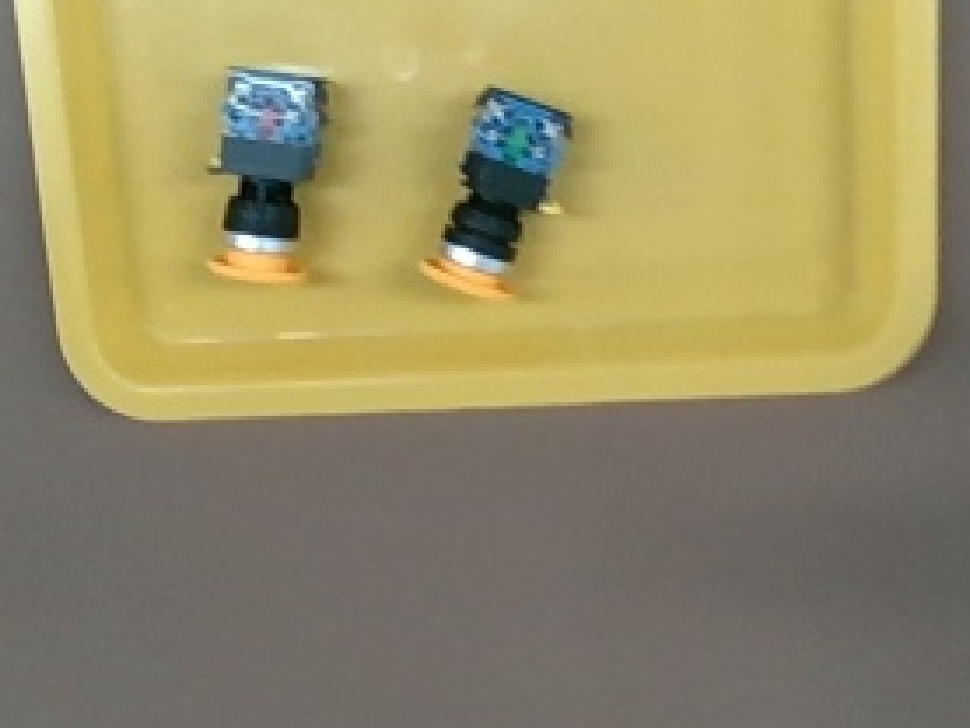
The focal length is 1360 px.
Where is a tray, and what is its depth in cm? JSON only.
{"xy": [814, 1], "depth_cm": 50.4}
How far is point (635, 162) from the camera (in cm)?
52.3
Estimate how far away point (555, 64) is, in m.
0.517
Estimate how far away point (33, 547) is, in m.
0.579
